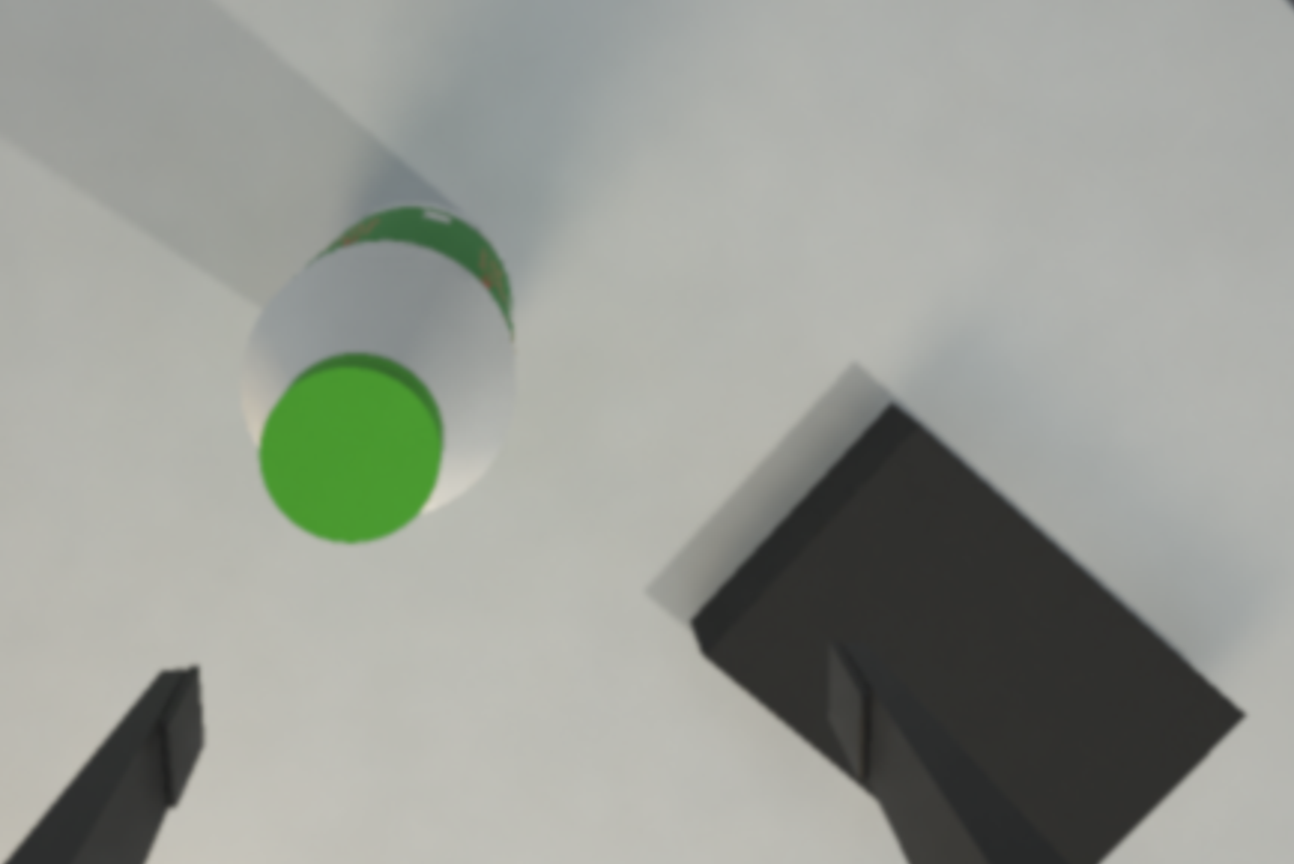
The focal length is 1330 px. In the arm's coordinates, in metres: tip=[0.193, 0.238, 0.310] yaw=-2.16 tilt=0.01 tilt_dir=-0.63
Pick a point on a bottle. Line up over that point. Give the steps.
Bottle: pixel (366, 408)
Spot straight below the gripper: (508, 358)
Offset right in the image ~ -0.024 m
Offset up in the image ~ 0.027 m (measured in the arm's xy plane; from this camera angle, the point appears below the landing spot)
Image right, in the arm's axes = (cos(yaw), sin(yaw)) = (cos(-2.16), sin(-2.16)) = (-0.556, -0.831)
Image up, in the arm's axes = (-sin(yaw), cos(yaw)) = (0.831, -0.556)
Move = offset right * image right + offset up * image up = -0.024 * (-0.556, -0.831) + 0.027 * (0.831, -0.556) = (0.036, 0.005) m
Target = tip + move = (0.193, 0.238) + (0.036, 0.005) = (0.229, 0.243) m
Distance to move = sqrt(0.036**2 + 0.005**2) = 0.036 m
Lined up before moving (within 0.02 m)? 0.036 >= 0.02, so no
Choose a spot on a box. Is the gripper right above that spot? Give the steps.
Box: pixel (966, 641)
Spot straight below the gripper: (508, 358)
Offset right in the image ~ 0.131 m
Offset up in the image ~ -0.082 m
Image right, in the arm's axes = (cos(yaw), sin(yaw)) = (cos(-2.16), sin(-2.16)) = (-0.556, -0.831)
Image up, in the arm's axes = (-sin(yaw), cos(yaw)) = (0.831, -0.556)
Move = offset right * image right + offset up * image up = 0.131 * (-0.556, -0.831) + (-0.082) * (0.831, -0.556) = (-0.141, -0.063) m
Target = tip + move = (0.193, 0.238) + (-0.141, -0.063) = (0.052, 0.175) m
Distance to move = sqrt((-0.141)**2 + (-0.063)**2) = 0.154 m
Lined up (within 0.02 m)? 0.154 >= 0.02, so no
